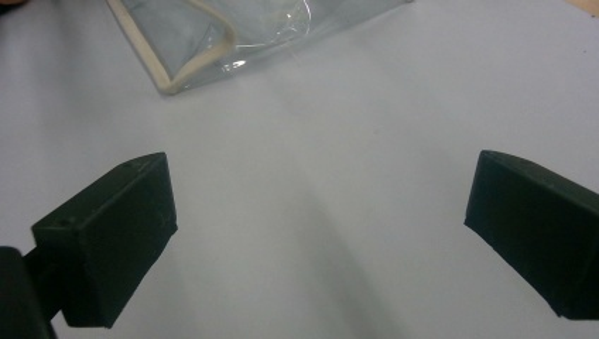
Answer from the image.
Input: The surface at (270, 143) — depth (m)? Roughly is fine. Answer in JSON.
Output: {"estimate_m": 0.21}
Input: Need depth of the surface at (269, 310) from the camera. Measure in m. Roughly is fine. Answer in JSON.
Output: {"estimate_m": 0.16}
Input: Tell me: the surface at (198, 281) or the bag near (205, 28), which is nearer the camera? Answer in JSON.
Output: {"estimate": "surface at (198, 281)"}
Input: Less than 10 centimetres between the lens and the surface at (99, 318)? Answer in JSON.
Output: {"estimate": true}
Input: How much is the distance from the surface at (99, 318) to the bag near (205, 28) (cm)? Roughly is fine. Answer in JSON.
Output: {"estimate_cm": 27}
